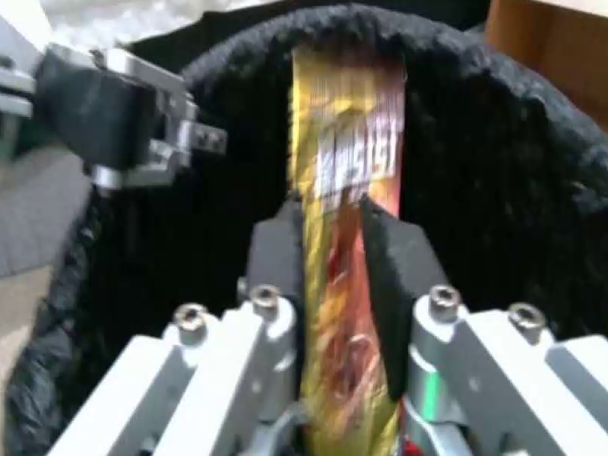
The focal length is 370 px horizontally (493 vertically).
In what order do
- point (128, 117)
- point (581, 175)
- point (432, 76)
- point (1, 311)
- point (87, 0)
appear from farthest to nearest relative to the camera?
point (1, 311) > point (87, 0) > point (432, 76) > point (581, 175) > point (128, 117)

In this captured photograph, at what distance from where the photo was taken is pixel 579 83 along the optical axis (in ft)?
3.182

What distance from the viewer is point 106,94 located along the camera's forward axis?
12.9 centimetres

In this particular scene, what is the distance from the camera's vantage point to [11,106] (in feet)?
0.390

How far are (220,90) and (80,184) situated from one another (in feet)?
1.684

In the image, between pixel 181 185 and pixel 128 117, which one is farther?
pixel 181 185

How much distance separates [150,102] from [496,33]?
99.0cm

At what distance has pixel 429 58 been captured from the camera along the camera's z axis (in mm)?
203

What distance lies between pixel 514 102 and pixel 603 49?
1002mm

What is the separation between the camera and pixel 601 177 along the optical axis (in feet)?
0.549

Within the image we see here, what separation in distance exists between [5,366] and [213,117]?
52.5cm

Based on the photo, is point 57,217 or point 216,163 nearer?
point 216,163

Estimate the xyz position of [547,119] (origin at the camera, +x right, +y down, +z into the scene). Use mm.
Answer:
(121, -40, 182)

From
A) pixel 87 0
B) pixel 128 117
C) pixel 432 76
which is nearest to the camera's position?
pixel 128 117

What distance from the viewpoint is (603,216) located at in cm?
16.7

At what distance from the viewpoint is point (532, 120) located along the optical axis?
0.187 m

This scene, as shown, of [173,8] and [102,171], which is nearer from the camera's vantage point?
[102,171]

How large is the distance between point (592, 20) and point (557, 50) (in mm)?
95

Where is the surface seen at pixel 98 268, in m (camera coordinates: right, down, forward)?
(-0.091, 0.013, 0.162)

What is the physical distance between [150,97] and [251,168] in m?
0.089

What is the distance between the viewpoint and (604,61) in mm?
916

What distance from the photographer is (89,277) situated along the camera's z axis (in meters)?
0.157

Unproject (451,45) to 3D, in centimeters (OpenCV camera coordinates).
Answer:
(8.0, -7.4, 19.8)
